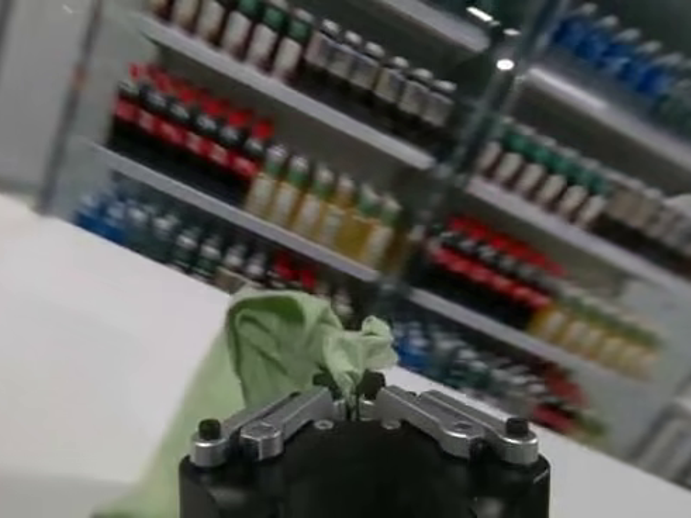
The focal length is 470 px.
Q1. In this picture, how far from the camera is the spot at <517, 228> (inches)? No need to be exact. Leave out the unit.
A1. 66

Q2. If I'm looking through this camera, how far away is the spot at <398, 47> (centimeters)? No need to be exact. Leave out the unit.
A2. 149

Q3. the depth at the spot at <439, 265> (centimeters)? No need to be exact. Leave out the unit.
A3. 141

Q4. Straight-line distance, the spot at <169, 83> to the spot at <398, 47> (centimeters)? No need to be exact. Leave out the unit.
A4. 72

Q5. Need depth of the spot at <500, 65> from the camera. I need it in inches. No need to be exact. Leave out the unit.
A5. 46

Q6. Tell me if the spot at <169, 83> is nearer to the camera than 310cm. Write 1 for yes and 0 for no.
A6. 1

